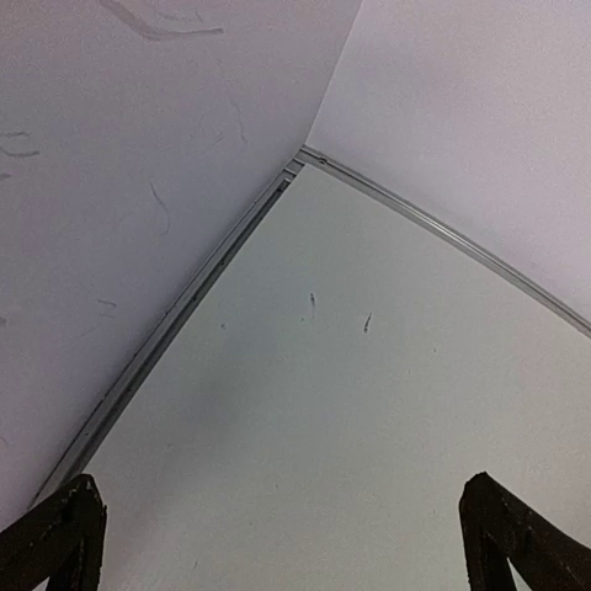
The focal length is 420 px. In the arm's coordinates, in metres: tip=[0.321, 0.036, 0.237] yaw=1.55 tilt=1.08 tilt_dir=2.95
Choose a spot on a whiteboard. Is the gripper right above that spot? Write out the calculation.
Whiteboard: pixel (358, 368)
Spot straight below the gripper: (195, 527)
Offset right in the image ≈ 0.144 m
Offset up in the image ≈ 0.154 m
Image right, in the arm's axes = (cos(yaw), sin(yaw)) = (cos(1.55), sin(1.55)) = (0.021, 1.000)
Image up, in the arm's axes = (-sin(yaw), cos(yaw)) = (-1.000, 0.021)
Move = offset right * image right + offset up * image up = 0.144 * (0.021, 1.000) + 0.154 * (-1.000, 0.021) = (-0.151, 0.147) m
Target = tip + move = (0.321, 0.036) + (-0.151, 0.147) = (0.170, 0.183) m
Distance to move = sqrt((-0.151)^2 + 0.147^2) = 0.211 m
Lined up (within 0.02 m)? 0.211 >= 0.02, so no
